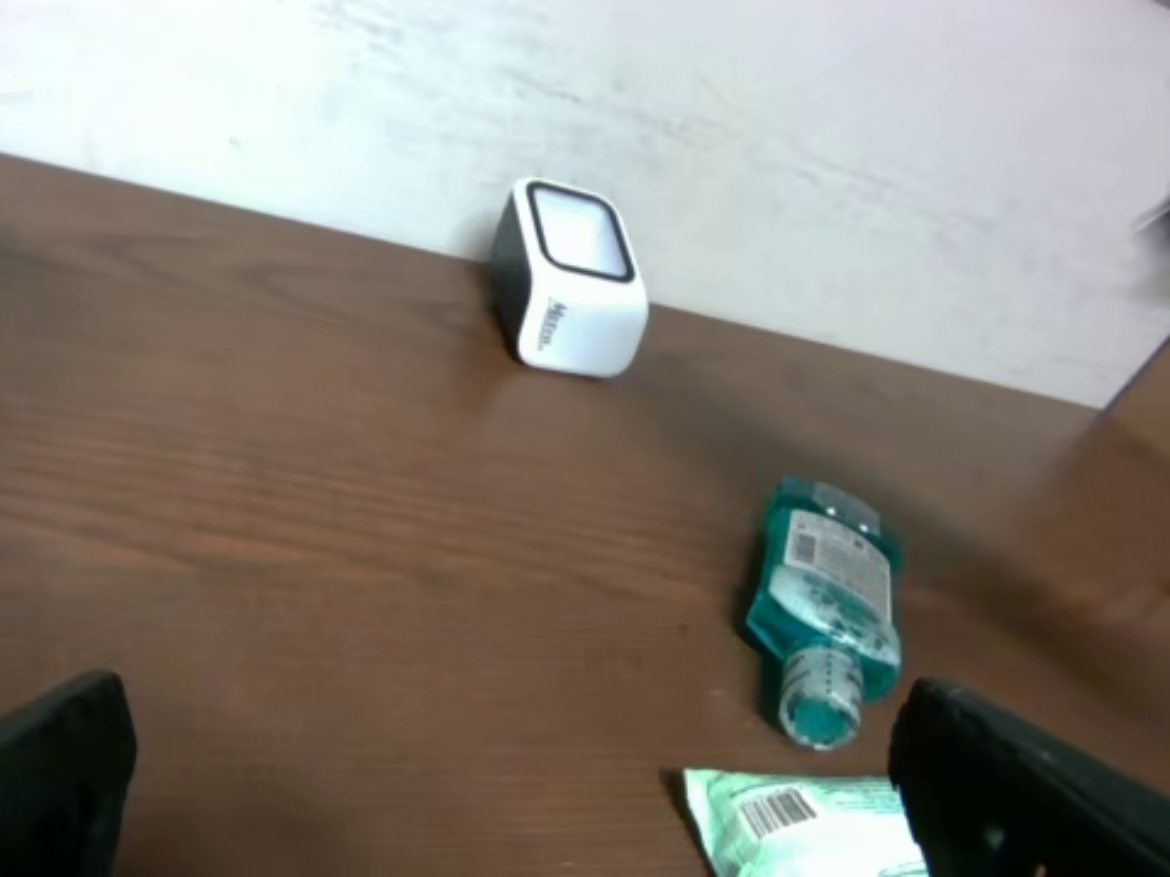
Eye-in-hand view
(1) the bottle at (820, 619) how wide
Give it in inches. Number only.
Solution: 2.7
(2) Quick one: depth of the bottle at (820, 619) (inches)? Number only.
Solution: 13.8
